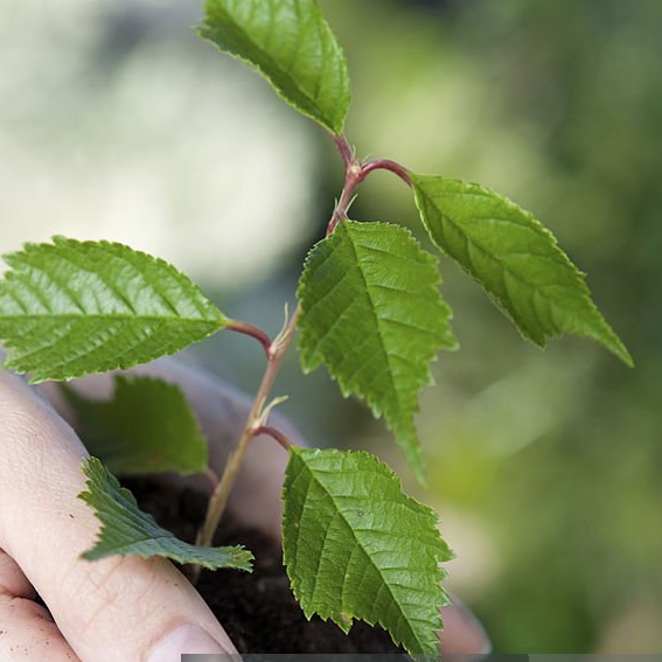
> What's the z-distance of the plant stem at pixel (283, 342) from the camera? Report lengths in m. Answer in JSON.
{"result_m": 0.297}
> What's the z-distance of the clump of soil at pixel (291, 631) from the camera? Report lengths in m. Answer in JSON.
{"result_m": 0.336}
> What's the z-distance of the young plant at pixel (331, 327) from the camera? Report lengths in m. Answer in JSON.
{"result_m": 0.274}
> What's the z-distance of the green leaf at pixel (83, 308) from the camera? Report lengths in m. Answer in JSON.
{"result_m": 0.286}
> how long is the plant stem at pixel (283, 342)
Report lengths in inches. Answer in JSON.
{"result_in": 3.0}
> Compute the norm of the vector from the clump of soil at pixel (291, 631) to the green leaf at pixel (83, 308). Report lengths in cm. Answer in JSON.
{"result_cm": 8.7}
